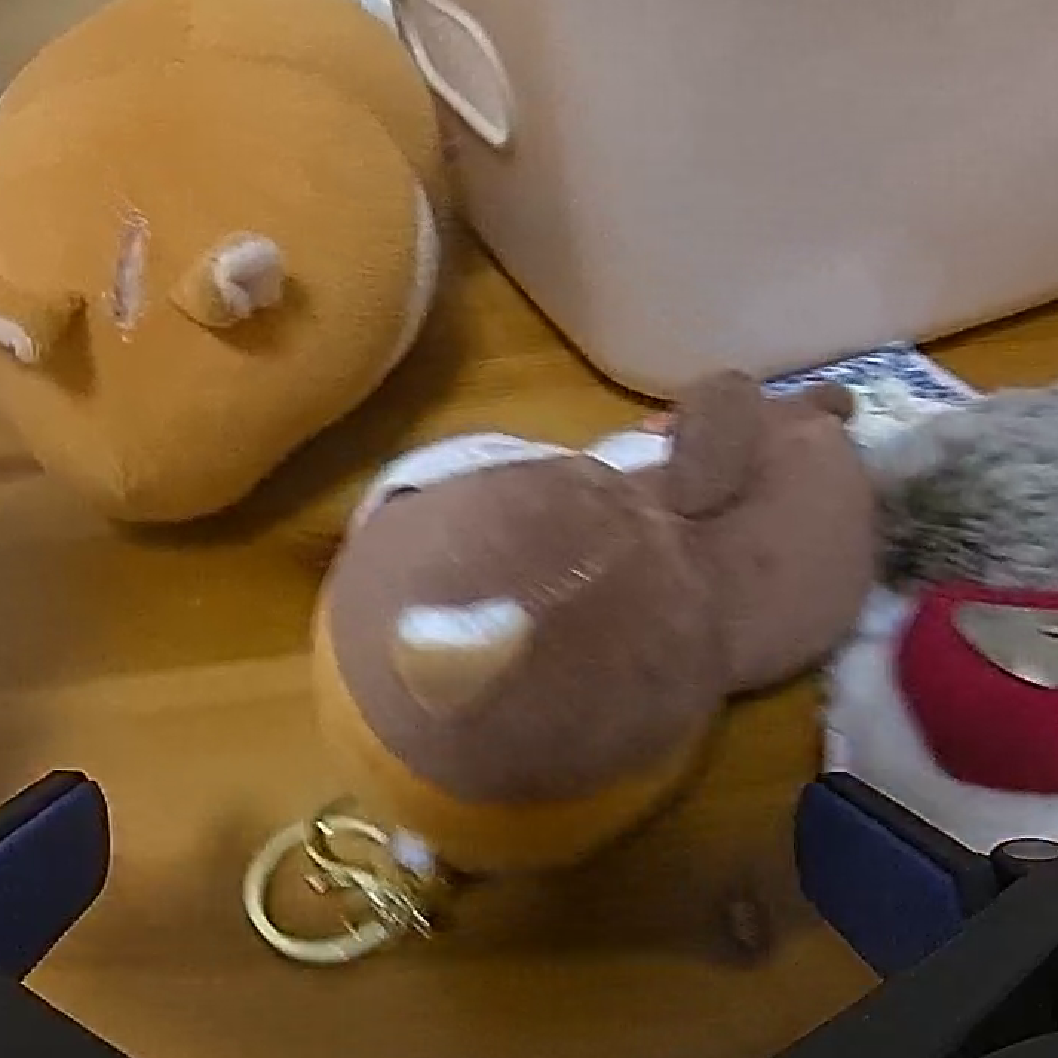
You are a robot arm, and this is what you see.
Query: Width across the brown plush at (573,649), please.
Result: 54 millimetres
Query: From the camera, how far is the brown plush at (573,649)?
Result: 140 millimetres
